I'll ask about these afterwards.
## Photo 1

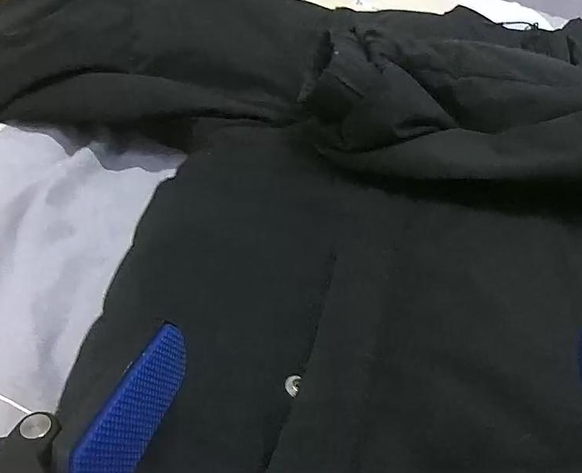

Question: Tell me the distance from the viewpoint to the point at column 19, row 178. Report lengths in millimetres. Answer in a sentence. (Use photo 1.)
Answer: It's roughly 257 millimetres from the lens.

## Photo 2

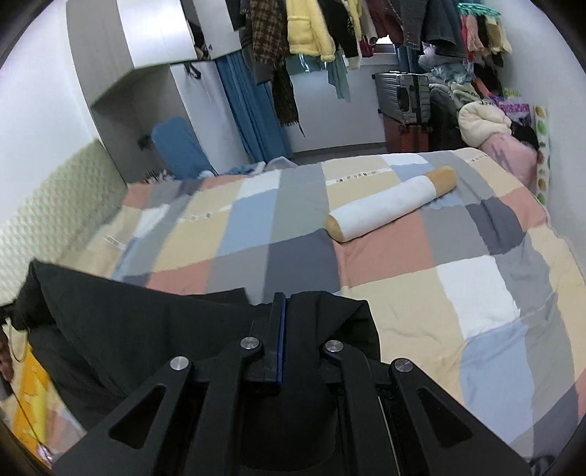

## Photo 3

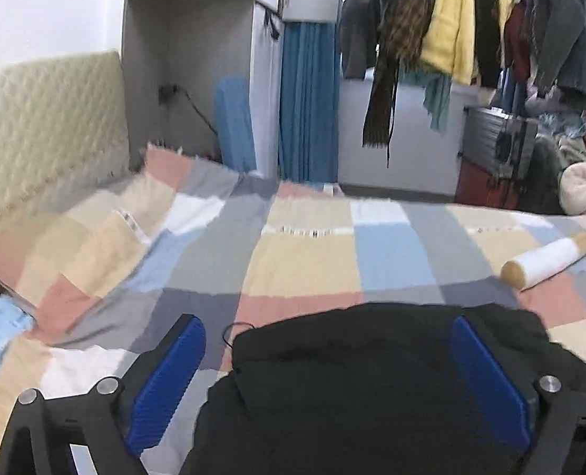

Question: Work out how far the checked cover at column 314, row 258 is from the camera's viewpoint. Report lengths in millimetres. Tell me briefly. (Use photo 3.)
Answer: Roughly 730 millimetres from the viewpoint.

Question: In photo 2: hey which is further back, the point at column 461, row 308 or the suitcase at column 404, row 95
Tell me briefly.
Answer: The suitcase at column 404, row 95.

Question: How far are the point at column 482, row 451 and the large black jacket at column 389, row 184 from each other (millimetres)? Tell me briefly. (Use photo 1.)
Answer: About 154 millimetres, straight-line.

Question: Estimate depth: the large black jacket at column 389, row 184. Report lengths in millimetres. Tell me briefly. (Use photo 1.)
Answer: Roughly 253 millimetres from the viewpoint.

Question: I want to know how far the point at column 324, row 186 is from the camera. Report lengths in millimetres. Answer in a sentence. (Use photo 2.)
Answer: Its depth is about 717 millimetres.

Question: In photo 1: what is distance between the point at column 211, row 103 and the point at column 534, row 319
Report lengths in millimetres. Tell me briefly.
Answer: Roughly 237 millimetres in a straight line.

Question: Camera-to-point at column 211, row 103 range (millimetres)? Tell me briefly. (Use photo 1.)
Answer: Maybe 309 millimetres.

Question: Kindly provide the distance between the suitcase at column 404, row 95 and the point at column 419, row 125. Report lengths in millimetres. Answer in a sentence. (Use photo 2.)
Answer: The distance is about 267 millimetres.

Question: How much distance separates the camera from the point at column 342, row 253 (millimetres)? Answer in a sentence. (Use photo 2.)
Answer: The camera is 483 millimetres from the point at column 342, row 253.

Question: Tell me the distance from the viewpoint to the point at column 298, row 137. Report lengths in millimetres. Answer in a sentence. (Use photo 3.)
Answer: It's about 2164 millimetres away.

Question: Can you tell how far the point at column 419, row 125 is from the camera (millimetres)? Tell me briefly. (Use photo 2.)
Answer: About 1379 millimetres from the camera.

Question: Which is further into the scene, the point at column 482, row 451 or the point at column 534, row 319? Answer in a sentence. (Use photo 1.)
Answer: The point at column 534, row 319, it's more distant.

